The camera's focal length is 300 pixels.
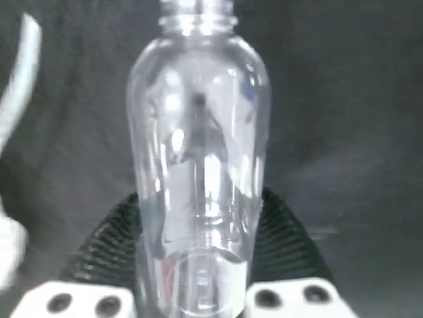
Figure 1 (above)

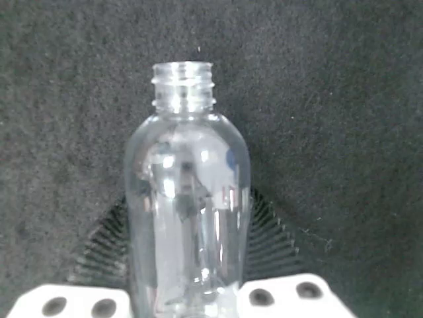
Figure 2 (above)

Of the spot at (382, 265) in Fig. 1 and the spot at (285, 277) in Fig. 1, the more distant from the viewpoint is the spot at (382, 265) in Fig. 1.
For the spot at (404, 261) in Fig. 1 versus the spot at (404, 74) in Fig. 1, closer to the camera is the spot at (404, 74) in Fig. 1.
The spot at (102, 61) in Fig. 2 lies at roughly 4.4 inches from the camera.
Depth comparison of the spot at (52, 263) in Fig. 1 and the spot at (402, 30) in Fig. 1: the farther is the spot at (52, 263) in Fig. 1.
